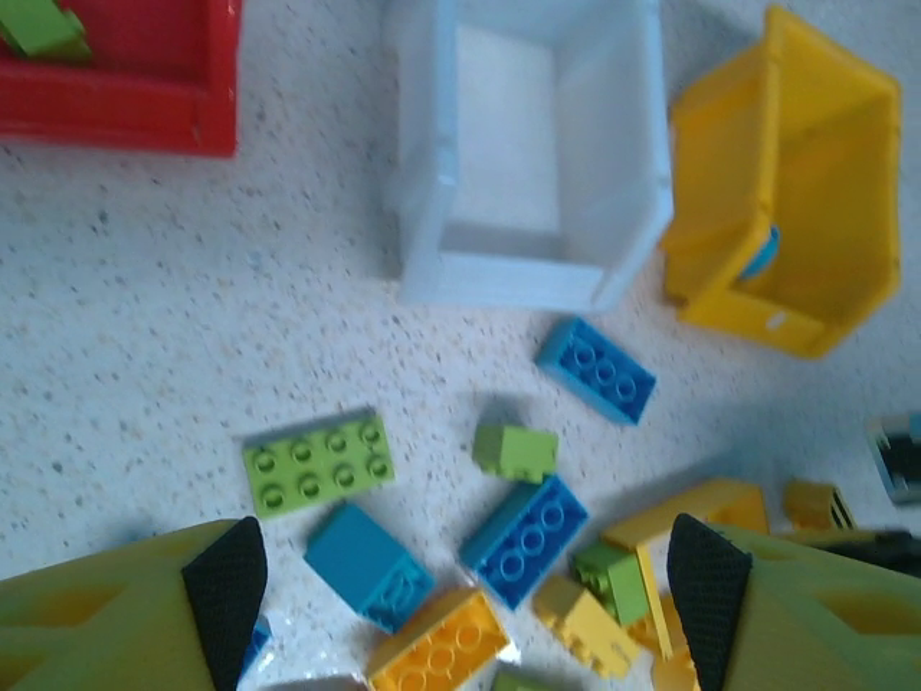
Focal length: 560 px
<question>Does hugging the left side of the frame give less or more clearance from the yellow bin at (797, 180) than hugging the right side?</question>
<answer>more</answer>
<question>Would the yellow bin at (797, 180) sit on the left once the photo is rotated through 180 degrees?</question>
<answer>yes</answer>
